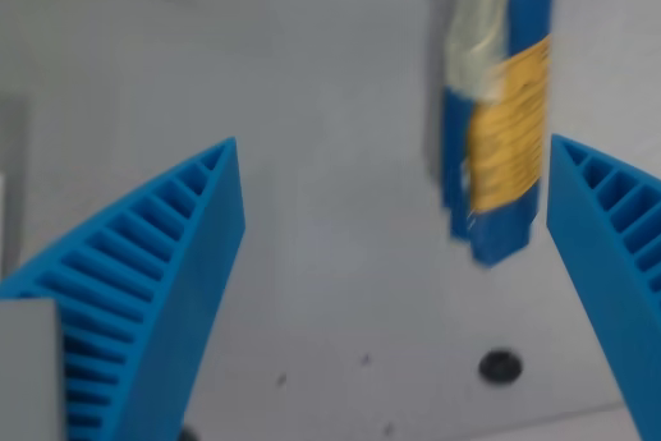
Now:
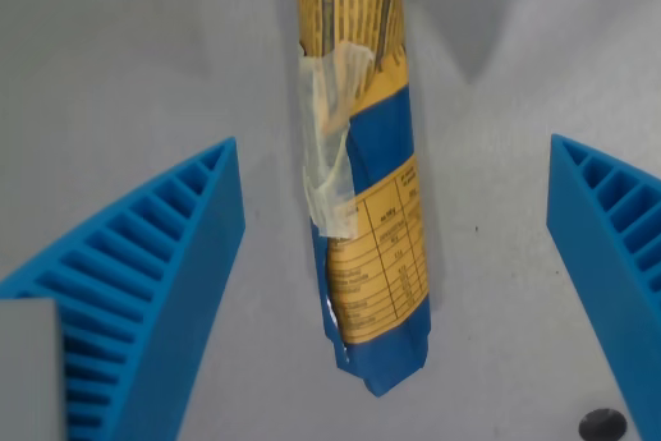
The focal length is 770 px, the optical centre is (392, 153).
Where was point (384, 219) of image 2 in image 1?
[520, 90]
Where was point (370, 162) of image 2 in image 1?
[517, 32]
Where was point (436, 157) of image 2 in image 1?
[563, 44]
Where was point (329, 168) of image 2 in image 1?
[488, 28]
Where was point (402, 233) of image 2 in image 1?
[532, 109]
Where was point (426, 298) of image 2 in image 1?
[537, 180]
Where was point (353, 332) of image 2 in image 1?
[480, 199]
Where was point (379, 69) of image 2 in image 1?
out of view
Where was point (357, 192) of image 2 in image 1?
[504, 58]
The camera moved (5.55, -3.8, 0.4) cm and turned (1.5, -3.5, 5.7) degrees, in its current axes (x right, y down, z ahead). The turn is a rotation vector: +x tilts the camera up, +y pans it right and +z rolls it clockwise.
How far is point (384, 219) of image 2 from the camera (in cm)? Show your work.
In image 1: (520, 90)
Lens distortion: small
Without the rotation = (520, 90) rotated by (-1.5, 3.5, -5.7) degrees = (563, 95)
Shift in x = 563 - 384 = 179 px
Pixels from centre = 563 - 392 = 171 px
Depth = (focal length * move right - pixels from centre * move ahead) / shift = (770 * 5.55 - 171 * 0.4) / 179 = (4273.5 - 68.4) / 179 = 4205.1 / 179 = 23.5 cm
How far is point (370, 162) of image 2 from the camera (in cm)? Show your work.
In image 1: (517, 32)
Lens distortion: small
Without the rotation = (517, 32) rotated by (-1.5, 3.5, -5.7) degrees = (553, 37)
Shift in x = 553 - 370 = 183 px
Pixels from centre = 553 - 392 = 161 px
Depth = (focal length * move right - pixels from centre * move ahead) / shift = (770 * 5.55 - 161 * 0.4) / 183 = (4273.5 - 64.4) / 183 = 4209.1 / 183 = 23.0 cm
